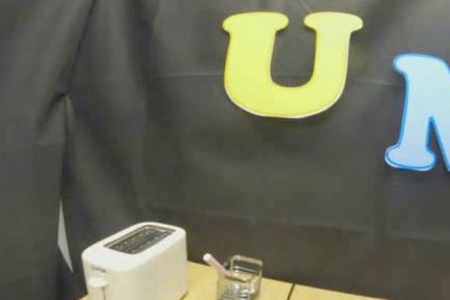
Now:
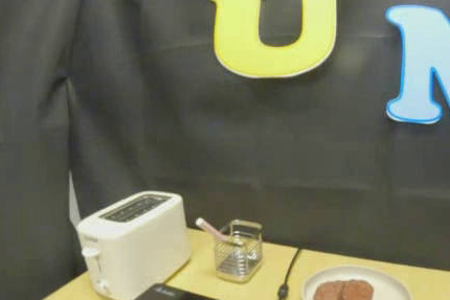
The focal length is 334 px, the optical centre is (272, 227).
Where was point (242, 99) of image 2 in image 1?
[245, 134]
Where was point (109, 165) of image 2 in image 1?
[103, 190]
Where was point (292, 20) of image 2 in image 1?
[304, 60]
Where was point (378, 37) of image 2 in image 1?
[384, 83]
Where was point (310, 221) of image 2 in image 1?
[303, 257]
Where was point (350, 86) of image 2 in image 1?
[352, 130]
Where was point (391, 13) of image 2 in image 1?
[399, 60]
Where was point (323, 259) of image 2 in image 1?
[317, 294]
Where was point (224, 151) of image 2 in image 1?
[224, 184]
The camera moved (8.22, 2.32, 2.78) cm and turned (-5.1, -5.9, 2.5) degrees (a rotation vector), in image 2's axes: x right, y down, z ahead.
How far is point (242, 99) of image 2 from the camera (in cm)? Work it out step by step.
Match in image 1: (245, 134)
Lens distortion: too large to triangulate
Depth ≈ 77.8 cm
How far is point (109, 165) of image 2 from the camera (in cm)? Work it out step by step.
Match in image 1: (103, 190)
Lens distortion: too large to triangulate
Depth ≈ 97.6 cm
